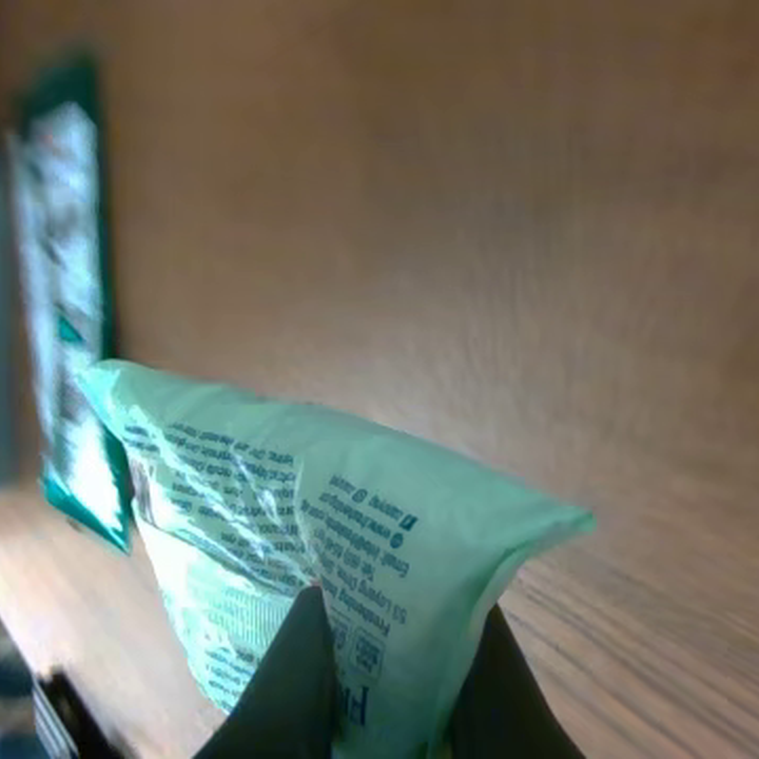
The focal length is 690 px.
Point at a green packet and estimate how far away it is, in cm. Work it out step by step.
Position in the image: (60, 146)
Opposite edges: (50, 70), (85, 526)
Size in pixels = √((85 − 50)² + (526 − 70)²) = 457 px
True size ≈ 29.3 cm
Distance = focal length × true size ÷ size in pixels = 690 × 29.3 ÷ 457 = 44.2 cm
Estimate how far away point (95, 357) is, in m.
0.41
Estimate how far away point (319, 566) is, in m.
0.09
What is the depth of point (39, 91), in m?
0.44
